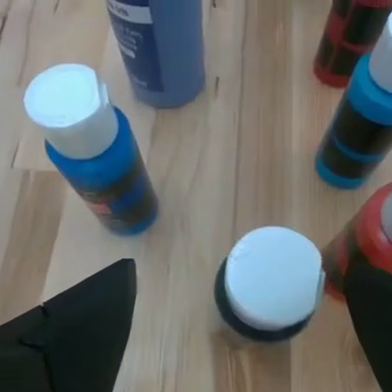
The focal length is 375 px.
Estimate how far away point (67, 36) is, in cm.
26.3
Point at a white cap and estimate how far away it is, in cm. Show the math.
Location: (271, 283)
Endpoints: (273, 226), (273, 330)
Size in the image = 330 - 226 = 104 px
Real size ≈ 2.8 cm
Depth = focal length * real size / size in the image = 375 * 2.8 / 104 = 10.1 cm
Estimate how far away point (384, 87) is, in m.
0.14
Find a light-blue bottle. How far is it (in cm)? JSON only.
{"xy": [386, 92], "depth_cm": 14.7}
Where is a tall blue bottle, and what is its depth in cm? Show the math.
Location: (157, 48)
Endpoints: (121, 54), (203, 54)
Size in the image = 203 - 121 = 82 px
Real size ≈ 4.6 cm
Depth = focal length * real size / size in the image = 375 * 4.6 / 82 = 21.0 cm
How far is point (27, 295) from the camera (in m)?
0.19
